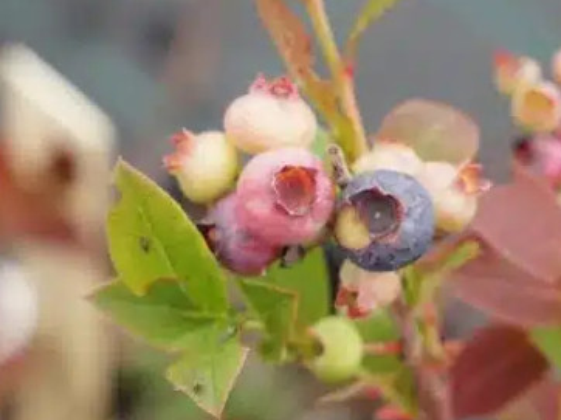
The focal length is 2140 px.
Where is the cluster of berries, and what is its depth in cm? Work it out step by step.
Pixel: (316, 194)
Edges: (171, 154), (462, 228)
Size in pixels = √((462 − 171)² + (228 − 154)²) = 300 px
Real size ≈ 3.5 cm
Depth = focal length × real size ÷ size in pixels = 2140 × 3.5 ÷ 300 = 25.0 cm
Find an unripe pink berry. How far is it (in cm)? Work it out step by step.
Pixel: (285, 196)
Edges: (270, 151), (299, 244)
Size in pixels = √((299 − 270)² + (244 − 151)²) = 97 px
Real size ≈ 1.1 cm
Depth = focal length × real size ÷ size in pixels = 2140 × 1.1 ÷ 97 = 24.3 cm
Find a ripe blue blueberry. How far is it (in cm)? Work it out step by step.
Pixel: (385, 220)
Edges: (357, 265), (411, 177)
Size in pixels = √((411 − 357)² + (265 − 177)²) = 103 px
Real size ≈ 1.2 cm
Depth = focal length × real size ÷ size in pixels = 2140 × 1.2 ÷ 103 = 24.9 cm
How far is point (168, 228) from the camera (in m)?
0.251
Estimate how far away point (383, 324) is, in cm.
29.8
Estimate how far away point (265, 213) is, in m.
0.240
